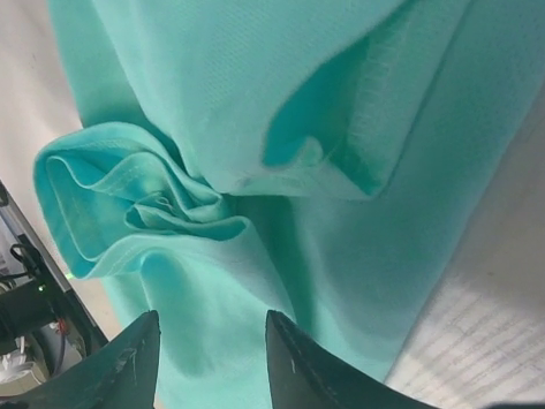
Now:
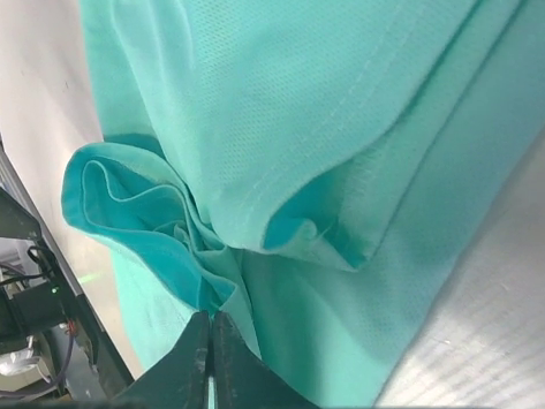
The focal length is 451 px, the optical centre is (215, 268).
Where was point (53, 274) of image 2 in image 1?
[39, 272]
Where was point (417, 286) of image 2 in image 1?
[447, 207]
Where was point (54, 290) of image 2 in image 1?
[41, 288]
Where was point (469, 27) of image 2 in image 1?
out of view
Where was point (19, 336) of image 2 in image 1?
[6, 338]
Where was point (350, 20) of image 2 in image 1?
out of view
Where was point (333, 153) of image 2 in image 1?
[342, 33]
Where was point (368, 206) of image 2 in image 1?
[383, 113]
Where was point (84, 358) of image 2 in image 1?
[78, 358]
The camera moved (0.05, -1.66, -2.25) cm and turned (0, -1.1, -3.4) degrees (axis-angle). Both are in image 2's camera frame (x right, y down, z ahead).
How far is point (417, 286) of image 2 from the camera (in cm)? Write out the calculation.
In image 1: (447, 207)
Lens distortion: small
Corrected for the turn = (447, 207) rotated by (0, 1.1, 3.4) degrees = (461, 221)
Disparity in y = 221 - 286 = -65 px
Pixels from centre = 221 - 268 = -47 px
Depth = (focal length × move down - pixels from centre × move ahead) / disparity = (451 × (-1.66) - (-47) × (-2.25)) / (-65) = (-748.66 - 105.75) / (-65) = -854.41 / (-65) = 13.1 cm
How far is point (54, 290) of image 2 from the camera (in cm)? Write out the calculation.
In image 1: (41, 288)
Lens distortion: small
Corrected for the turn = (41, 288) rotated by (0, 1.1, 3.4) degrees = (50, 278)
Disparity in y = 278 - 290 = -12 px
Pixels from centre = 278 - 268 = 10 px
Depth = (focal length × move down - pixels from centre × move ahead) / disparity = (451 × (-1.66) - 10 × (-2.25)) / (-12) = (-748.66 - (-22.5)) / (-12) = -726.16 / (-12) = 60.5 cm
